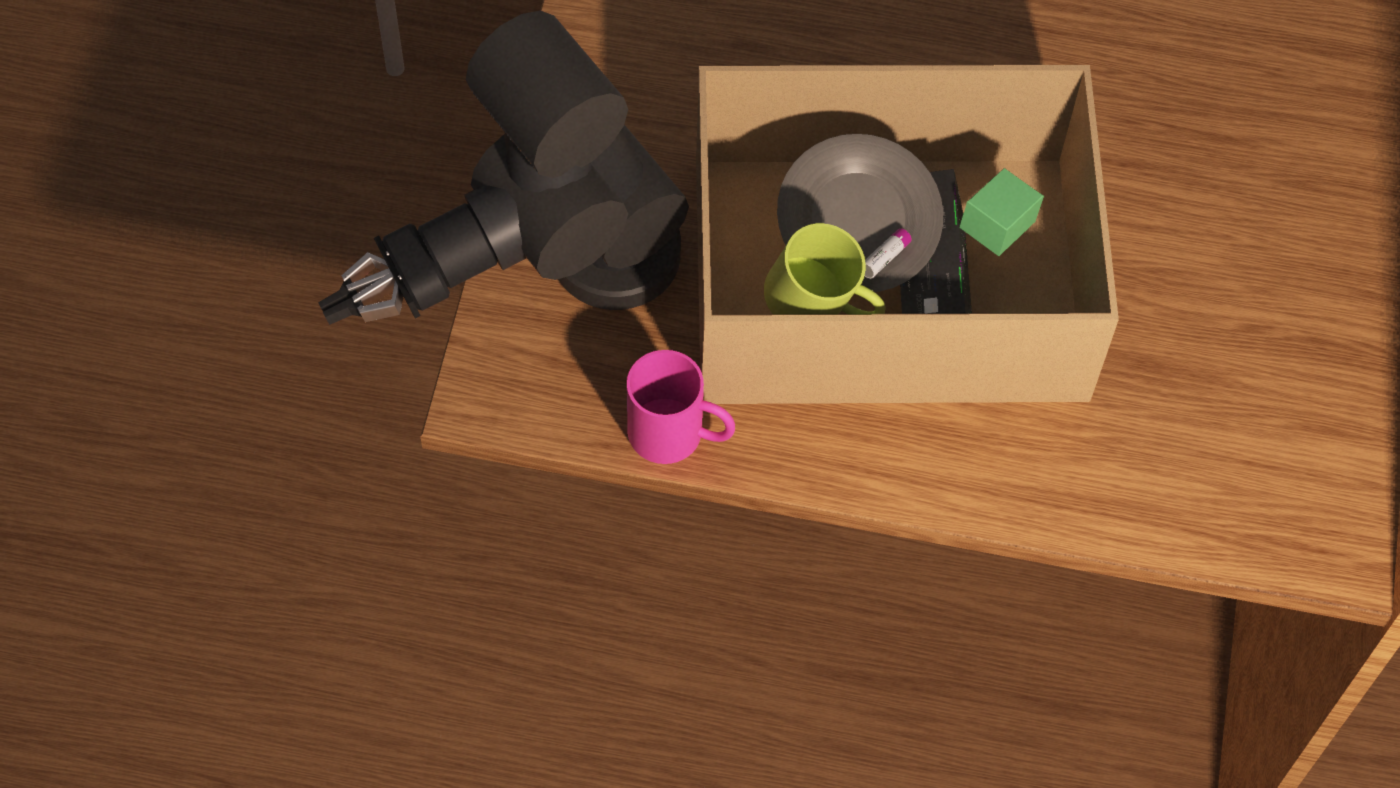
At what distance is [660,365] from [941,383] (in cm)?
28.6

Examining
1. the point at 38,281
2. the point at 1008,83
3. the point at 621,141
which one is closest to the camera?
the point at 621,141

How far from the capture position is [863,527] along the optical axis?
8.038 ft

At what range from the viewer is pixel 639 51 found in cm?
269.3

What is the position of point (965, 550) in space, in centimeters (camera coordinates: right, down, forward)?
(36.9, 21.8, 338.1)

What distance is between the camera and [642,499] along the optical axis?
3408 millimetres

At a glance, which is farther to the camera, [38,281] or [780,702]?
[38,281]

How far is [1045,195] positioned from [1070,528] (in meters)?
0.392

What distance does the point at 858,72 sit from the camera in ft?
8.143

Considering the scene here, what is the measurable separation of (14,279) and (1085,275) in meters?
1.760

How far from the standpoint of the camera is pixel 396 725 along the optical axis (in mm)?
3243

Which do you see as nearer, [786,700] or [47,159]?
[786,700]

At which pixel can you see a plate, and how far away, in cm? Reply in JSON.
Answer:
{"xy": [865, 200], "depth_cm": 247.7}

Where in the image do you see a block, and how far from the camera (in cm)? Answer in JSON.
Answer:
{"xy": [1001, 211], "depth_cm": 244.1}

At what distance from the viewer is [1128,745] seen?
128.01 inches

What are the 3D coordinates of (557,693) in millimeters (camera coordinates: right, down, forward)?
(-192, 403, 3269)

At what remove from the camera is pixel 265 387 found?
347.9 centimetres

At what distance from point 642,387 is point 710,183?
0.283 metres

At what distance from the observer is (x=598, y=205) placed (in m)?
2.252
